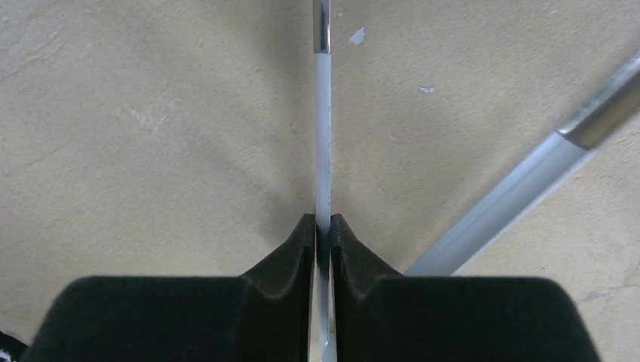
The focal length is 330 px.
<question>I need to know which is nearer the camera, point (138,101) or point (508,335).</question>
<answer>Point (508,335)</answer>
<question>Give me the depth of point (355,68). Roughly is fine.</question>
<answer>136mm</answer>
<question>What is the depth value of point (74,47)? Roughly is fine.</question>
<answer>129mm</answer>
